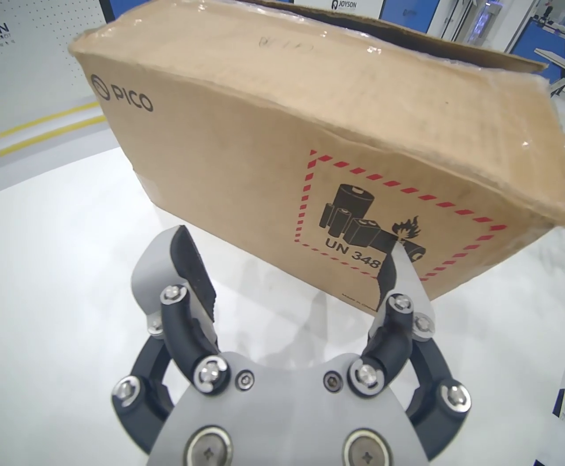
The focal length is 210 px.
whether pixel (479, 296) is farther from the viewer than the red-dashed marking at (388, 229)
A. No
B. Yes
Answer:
B
